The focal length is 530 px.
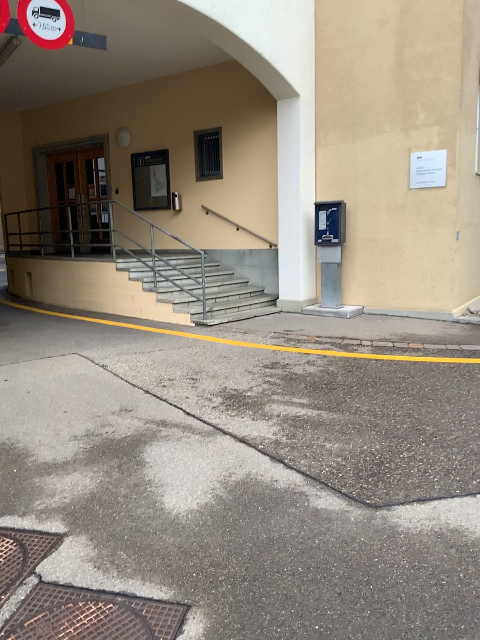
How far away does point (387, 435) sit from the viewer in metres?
3.75

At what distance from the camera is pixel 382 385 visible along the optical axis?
4.79 meters

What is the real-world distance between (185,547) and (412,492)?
1.33 meters

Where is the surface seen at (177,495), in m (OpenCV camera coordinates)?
(-0.35, 1.03, 2.99)

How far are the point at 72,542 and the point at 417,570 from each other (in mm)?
1614

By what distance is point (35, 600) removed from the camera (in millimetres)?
2203

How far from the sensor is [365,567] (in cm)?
238

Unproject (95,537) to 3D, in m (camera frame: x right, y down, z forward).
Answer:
(-0.71, 1.10, 2.61)

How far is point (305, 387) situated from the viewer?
475 centimetres

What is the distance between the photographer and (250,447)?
3586 millimetres

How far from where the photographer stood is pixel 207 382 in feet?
16.1

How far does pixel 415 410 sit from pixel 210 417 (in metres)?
1.62

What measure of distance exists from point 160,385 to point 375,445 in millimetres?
2057

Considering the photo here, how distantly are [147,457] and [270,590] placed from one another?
1422 mm

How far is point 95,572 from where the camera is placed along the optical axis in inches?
92.8

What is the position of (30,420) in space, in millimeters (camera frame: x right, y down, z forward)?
(-1586, 812, 4027)

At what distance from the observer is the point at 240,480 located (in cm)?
316
